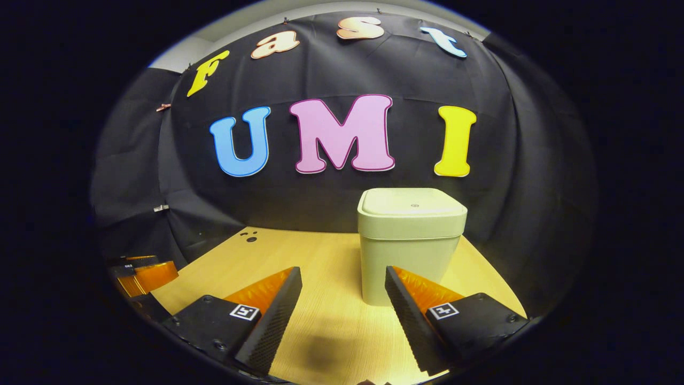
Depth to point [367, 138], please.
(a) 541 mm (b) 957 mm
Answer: a
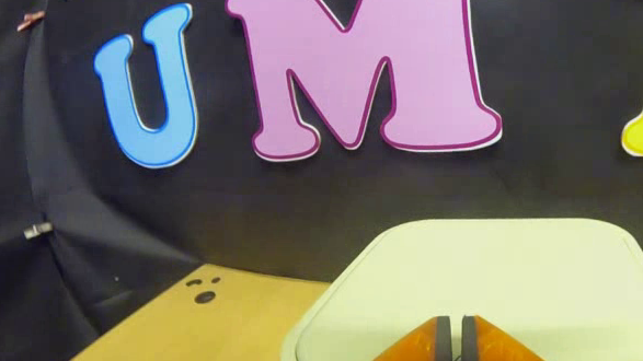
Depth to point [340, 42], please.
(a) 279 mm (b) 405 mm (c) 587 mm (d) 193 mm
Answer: b
